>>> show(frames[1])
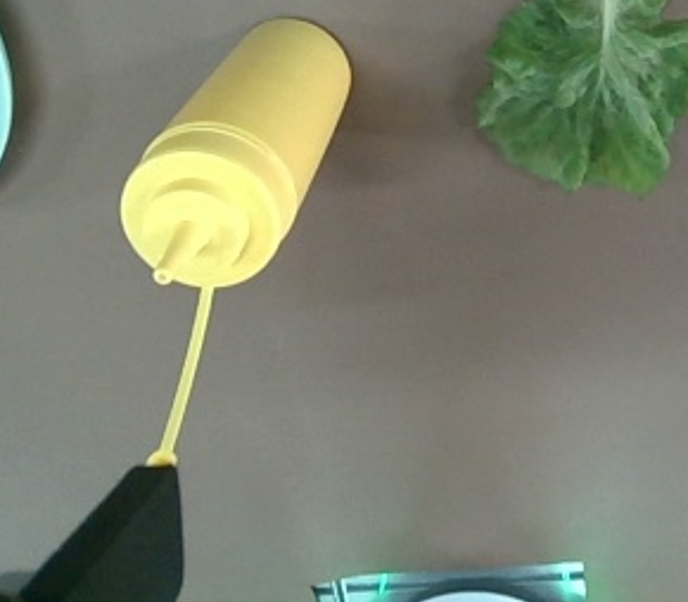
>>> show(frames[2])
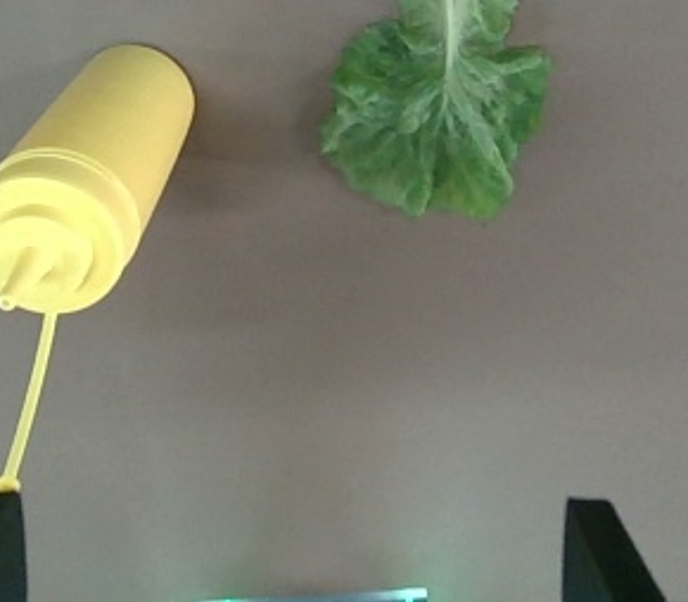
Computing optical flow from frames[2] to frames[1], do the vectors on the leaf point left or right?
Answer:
right
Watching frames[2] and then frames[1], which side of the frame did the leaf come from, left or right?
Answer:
left
